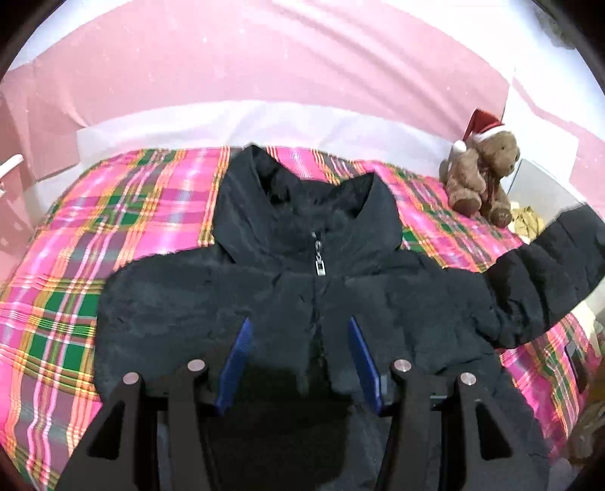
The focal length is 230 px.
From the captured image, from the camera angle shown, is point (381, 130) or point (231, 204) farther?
point (381, 130)

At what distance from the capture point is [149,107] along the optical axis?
1.600ft

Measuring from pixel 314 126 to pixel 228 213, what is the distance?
512 mm

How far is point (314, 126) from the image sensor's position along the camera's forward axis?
0.644m

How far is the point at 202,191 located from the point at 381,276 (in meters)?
0.377

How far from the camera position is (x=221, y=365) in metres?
0.076

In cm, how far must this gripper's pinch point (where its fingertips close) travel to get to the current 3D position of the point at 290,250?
16.8

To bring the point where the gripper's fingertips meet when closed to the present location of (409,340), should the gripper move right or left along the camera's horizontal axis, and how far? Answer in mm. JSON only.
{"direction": "right", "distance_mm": 123}

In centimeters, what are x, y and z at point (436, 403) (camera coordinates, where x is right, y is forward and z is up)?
(4.7, 5.8, -5.0)

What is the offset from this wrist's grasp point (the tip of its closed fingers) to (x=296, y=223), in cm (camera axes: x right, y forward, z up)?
(-0.3, 18.7, 8.4)

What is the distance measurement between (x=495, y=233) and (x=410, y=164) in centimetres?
41.8

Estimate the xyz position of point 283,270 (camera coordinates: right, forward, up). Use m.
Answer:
(-0.018, 0.273, -0.014)

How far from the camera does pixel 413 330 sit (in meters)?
0.235

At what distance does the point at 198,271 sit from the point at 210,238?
0.466 ft

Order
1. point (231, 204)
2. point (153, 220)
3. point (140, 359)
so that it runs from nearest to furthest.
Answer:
point (140, 359), point (231, 204), point (153, 220)

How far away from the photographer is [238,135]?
0.626 m

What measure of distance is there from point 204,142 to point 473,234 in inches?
33.84

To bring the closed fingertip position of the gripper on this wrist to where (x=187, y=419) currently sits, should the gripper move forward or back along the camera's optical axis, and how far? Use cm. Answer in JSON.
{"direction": "back", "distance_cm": 8.1}

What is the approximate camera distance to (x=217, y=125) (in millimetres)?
591

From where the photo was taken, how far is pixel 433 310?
259mm

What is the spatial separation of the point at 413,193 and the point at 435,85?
0.450 metres

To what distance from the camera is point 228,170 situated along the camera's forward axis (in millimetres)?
343

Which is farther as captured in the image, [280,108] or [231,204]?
[280,108]

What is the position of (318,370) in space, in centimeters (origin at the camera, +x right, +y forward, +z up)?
(1.6, 17.2, -9.0)

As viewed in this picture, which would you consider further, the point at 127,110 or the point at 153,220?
the point at 127,110

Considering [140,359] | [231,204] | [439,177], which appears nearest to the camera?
[140,359]

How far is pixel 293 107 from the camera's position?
0.593 metres
